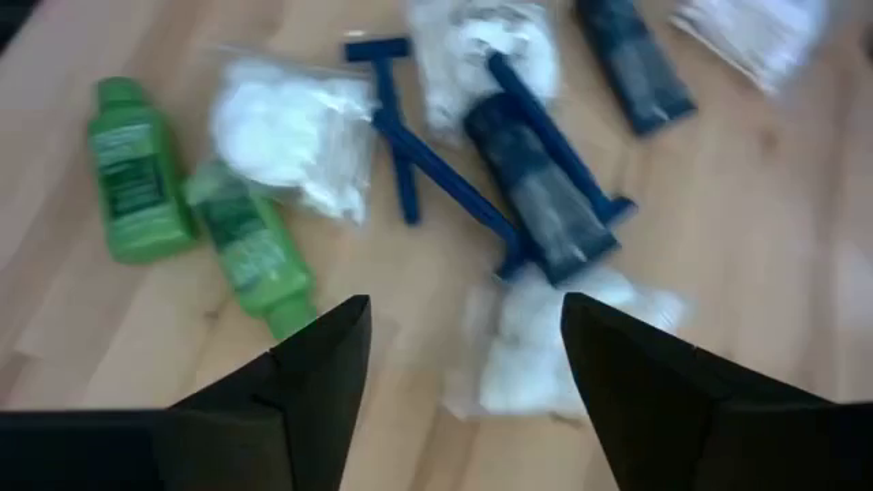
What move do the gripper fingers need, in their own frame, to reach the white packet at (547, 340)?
Right 4.3 cm, then down 6.0 cm, then forward 8.3 cm.
